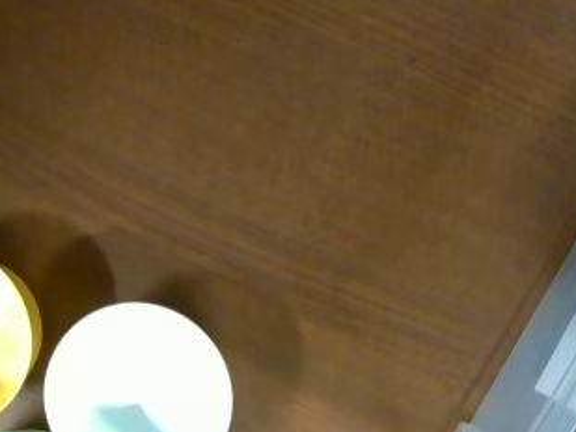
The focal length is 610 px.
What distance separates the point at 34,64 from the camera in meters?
0.42

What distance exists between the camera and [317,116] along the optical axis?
419mm

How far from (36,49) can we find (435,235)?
1.001 feet

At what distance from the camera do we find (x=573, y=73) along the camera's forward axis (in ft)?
1.37

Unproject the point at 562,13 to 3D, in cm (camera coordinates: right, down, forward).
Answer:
(17.8, -13.1, 42.0)

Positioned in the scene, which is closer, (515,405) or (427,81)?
(515,405)

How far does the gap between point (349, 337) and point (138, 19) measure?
0.26 m

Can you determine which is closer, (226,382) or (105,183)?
(226,382)

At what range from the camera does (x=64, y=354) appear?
373mm

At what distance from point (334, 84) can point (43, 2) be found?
212mm

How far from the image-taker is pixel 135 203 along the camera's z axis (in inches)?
16.43

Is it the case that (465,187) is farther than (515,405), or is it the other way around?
(465,187)

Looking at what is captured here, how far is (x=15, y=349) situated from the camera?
411mm

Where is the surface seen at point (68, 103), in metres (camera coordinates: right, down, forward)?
(-0.155, -0.079, 0.421)

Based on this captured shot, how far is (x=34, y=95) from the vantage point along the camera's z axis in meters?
0.42

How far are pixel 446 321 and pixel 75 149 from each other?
281mm

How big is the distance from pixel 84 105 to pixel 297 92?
148 millimetres

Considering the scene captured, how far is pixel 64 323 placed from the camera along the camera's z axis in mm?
414

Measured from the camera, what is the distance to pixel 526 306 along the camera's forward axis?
412mm

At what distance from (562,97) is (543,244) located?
0.319 ft

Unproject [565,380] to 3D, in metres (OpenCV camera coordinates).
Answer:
(0.126, 0.076, 0.281)
